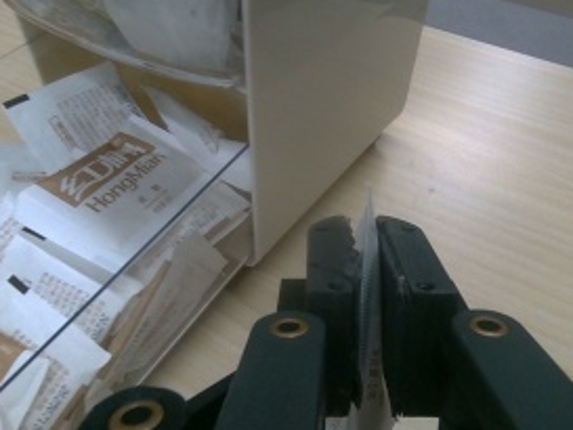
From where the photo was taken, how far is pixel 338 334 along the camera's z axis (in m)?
0.08

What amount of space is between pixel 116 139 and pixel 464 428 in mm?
172

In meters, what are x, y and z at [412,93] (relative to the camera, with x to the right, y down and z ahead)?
(0.096, -0.092, 0.340)

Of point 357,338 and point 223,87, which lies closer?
point 357,338

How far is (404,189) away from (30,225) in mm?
189

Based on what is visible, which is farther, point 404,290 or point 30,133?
point 30,133

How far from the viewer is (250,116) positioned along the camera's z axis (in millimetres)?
146

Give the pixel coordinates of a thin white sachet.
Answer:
[364, 286]

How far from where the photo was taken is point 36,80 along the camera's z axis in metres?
0.21

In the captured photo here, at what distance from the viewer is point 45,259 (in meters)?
0.16

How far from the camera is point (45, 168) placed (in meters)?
0.19

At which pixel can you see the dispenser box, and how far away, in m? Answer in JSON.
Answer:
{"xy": [326, 87], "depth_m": 0.180}

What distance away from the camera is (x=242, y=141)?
18.8 cm

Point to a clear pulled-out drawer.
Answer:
(137, 254)

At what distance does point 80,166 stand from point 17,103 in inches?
2.08

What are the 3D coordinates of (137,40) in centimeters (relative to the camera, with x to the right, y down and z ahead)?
(-4.5, -5.3, 14.2)

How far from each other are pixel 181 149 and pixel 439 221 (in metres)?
0.14

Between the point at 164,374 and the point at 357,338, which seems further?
the point at 164,374

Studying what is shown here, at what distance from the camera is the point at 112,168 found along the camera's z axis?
0.18 meters

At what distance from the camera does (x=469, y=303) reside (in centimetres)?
21.1
